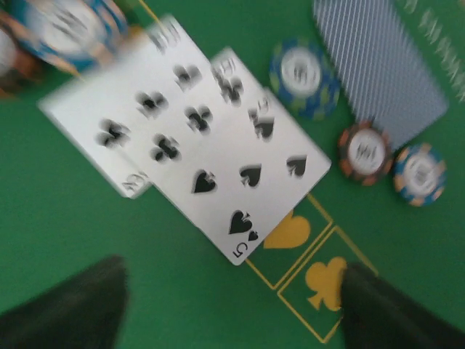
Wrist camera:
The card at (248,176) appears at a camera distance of 16 centimeters.
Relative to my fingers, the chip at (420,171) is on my right.
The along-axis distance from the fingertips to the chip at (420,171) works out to 10 centimeters.
